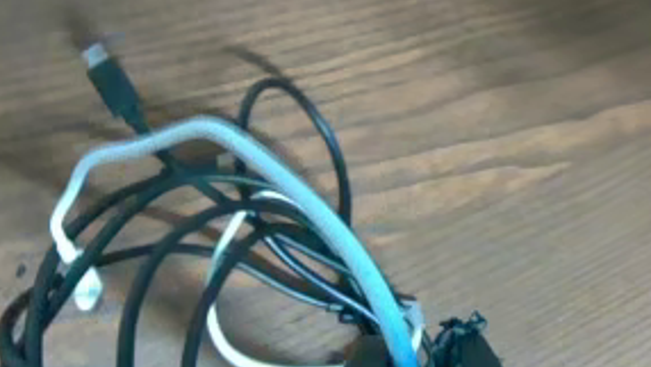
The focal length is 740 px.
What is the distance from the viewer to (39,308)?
301 millimetres

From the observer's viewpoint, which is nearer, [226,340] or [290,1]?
[226,340]

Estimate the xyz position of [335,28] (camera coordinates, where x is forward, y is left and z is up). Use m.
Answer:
(0.355, -0.006, 0.075)

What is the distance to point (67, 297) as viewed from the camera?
1.006 feet

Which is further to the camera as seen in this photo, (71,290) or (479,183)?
(479,183)

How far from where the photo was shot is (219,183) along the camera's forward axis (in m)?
0.33

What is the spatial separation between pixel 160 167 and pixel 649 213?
0.833 ft

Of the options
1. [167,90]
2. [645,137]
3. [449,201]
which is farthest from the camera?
[645,137]

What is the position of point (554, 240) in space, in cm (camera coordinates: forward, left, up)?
(36.8, -11.6, -2.9)

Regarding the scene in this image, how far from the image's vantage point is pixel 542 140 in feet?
1.23

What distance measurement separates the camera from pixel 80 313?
308 mm

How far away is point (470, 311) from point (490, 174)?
6.7 cm

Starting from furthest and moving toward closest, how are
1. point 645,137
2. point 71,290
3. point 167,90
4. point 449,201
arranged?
point 645,137 → point 449,201 → point 167,90 → point 71,290

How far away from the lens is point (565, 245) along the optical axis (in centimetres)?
37.0

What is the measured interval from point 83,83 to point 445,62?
0.553 feet

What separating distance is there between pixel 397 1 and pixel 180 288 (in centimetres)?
17.1

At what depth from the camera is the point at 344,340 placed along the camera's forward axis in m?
0.33

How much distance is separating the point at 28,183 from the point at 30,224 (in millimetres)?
16

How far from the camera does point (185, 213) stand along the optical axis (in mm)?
324

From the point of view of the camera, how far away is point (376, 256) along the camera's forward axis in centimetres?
34.3

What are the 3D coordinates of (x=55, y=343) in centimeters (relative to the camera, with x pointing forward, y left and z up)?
(30.5, 10.2, -6.0)

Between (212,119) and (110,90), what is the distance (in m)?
0.04

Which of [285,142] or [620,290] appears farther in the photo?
[620,290]
